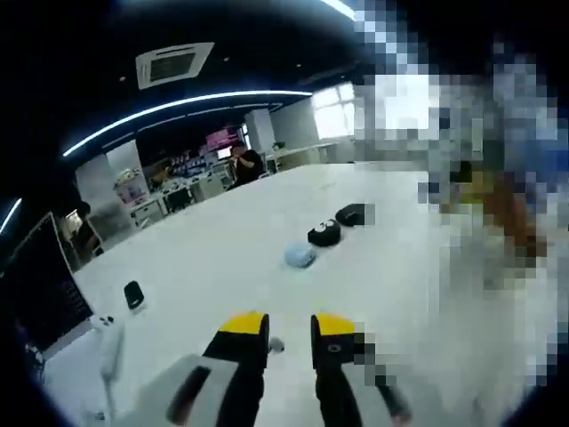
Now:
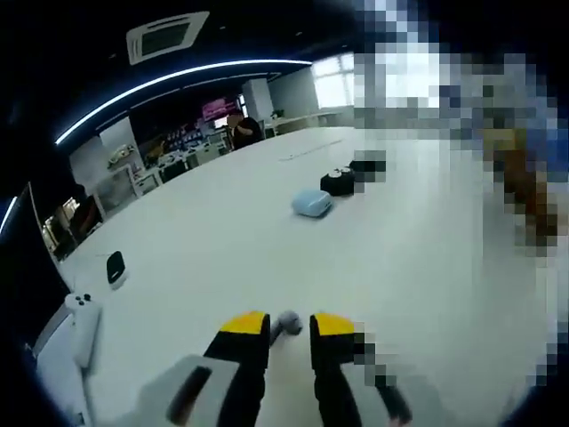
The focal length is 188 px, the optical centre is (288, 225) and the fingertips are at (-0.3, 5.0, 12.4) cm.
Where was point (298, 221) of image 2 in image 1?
[289, 270]
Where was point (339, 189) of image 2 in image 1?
[324, 241]
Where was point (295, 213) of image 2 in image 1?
[286, 263]
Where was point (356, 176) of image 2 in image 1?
[341, 228]
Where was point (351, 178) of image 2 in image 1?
[336, 230]
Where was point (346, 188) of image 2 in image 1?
[331, 239]
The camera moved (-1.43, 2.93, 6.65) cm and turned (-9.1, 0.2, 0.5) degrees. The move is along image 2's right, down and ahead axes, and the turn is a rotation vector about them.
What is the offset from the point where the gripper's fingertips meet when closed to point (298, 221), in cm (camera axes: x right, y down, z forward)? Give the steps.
Match in image 1: (289, 270)
Lens distortion: too large to triangulate
Estimated depth ≈ 24.7 cm
Right of the camera = (x - centre x) × depth / focal length = (298 - 288) × 24.7 / 188 = 1.3 cm
Down from the camera = (y - centre y) × depth / focal length = (221 - 225) × 24.7 / 188 = -0.5 cm
Offset = (right, down, depth) - fingertips = (1.3, -0.5, 24.7) - (-0.3, 5.0, 12.4) = (1.6, -5.5, 12.3) cm
Would closing now pinch that exact spot? no
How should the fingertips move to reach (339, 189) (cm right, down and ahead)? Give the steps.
Match in image 1: (324, 241)
Lens distortion: too large to triangulate
Estimated depth ≈ 27.6 cm
Right of the camera ≈ 7.7 cm
Down from the camera ≈ -5.6 cm
Offset = (right, down, depth) - fingertips = (7.7, -5.6, 27.6) - (-0.3, 5.0, 12.4) = (8.0, -10.6, 15.2) cm
Would closing now pinch that exact spot? no
